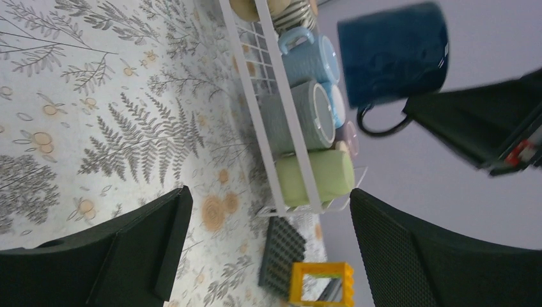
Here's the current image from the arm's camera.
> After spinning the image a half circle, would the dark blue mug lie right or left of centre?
Left
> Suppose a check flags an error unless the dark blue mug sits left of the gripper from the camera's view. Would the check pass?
No
